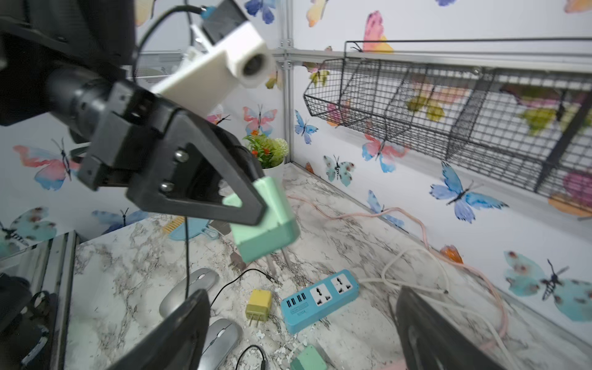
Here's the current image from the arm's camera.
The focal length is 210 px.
(1) How far in front of the tool tip does the yellow charger at pixel 257,310 sit along the tool axis, ignoring sideways offset, in cm?
Solution: 18.2
(2) Need depth of the mouse at pixel 202,278 from the camera. Measure in cm.
Solution: 44.0
(3) Give me the depth of the teal charger at pixel 260,239. Measure in cm.
Solution: 12.9
(4) Does the ray from the fingers go within 1.2cm of the teal charger at pixel 260,239? Answer yes or no.
Solution: No.
(5) sideways offset the yellow charger at pixel 257,310 vs gripper
Measure in cm. Use signs: + is right.
Solution: -7.5
(6) Give me the side offset to the mouse at pixel 202,278, measured from the fingertips. Measure in cm. Use signs: + is right.
Solution: -20.5
(7) How should the TCP move vertically in its camera image, up or down, to point straight at the yellow charger at pixel 257,310?
Solution: down
